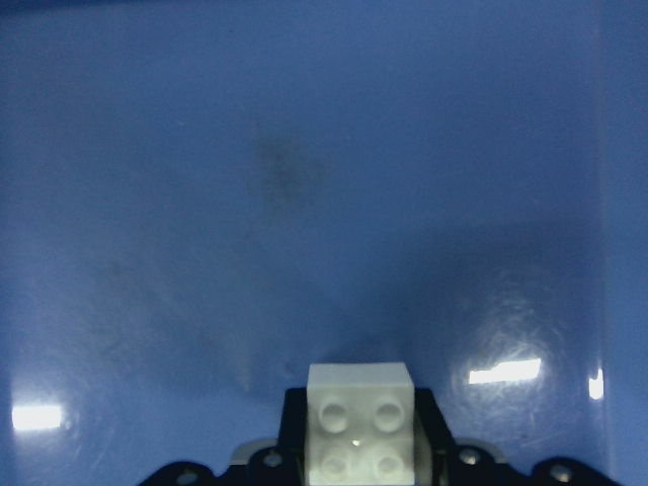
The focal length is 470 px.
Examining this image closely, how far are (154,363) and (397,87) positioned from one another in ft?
0.415

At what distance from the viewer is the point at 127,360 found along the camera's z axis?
16.5 centimetres

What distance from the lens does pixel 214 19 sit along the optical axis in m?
0.155

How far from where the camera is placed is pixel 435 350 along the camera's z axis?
16.3 centimetres

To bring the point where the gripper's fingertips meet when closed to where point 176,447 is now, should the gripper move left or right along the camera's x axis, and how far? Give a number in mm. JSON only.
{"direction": "left", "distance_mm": 66}

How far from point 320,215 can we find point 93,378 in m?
0.099

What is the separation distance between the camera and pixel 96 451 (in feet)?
0.550

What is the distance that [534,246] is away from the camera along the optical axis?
161 mm

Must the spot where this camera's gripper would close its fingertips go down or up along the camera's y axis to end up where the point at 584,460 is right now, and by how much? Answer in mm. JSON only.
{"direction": "down", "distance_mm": 19}

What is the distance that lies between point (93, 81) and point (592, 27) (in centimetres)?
16.7

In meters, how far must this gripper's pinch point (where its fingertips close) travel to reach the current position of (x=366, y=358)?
0.018

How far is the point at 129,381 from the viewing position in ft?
0.543

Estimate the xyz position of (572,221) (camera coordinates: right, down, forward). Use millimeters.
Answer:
(84, -8, 160)

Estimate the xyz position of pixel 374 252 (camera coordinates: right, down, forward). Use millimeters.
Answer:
(16, 3, 161)

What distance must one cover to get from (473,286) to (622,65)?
8.5 centimetres

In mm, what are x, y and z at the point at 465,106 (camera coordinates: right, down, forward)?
(46, -46, 157)

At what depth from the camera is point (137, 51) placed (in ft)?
0.513

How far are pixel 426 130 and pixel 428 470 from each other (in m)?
0.105

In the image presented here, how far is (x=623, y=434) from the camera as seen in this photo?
162 millimetres

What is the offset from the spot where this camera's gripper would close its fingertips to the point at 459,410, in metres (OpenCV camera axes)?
(0.034, 0.001, 0.005)

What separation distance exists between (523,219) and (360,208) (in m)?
0.056

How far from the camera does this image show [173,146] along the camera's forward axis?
0.159 meters
